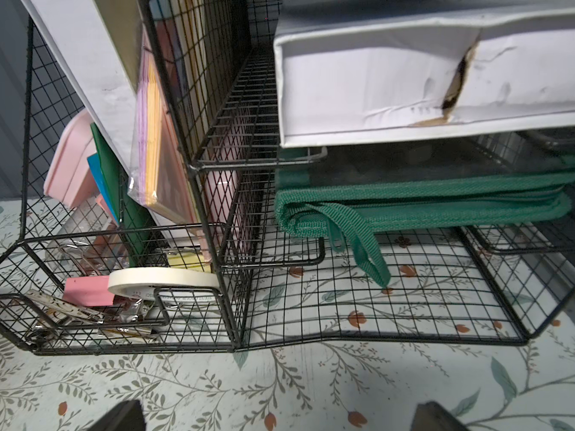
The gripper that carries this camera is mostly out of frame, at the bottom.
### where's the storage box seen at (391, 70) from the tool tip, lateral vertical and depth
Use metres.
0.047 meters right / 0.098 meters up / 0.081 meters forward.

